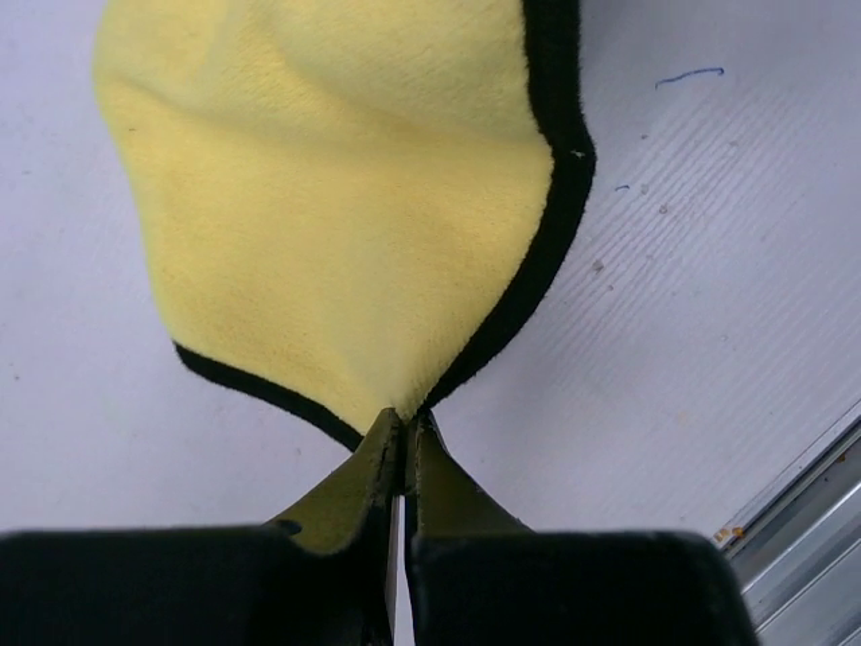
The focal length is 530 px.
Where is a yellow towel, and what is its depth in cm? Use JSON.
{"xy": [359, 174], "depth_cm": 17.3}
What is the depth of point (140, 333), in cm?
23.2
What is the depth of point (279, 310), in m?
0.187
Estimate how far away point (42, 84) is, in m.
0.213
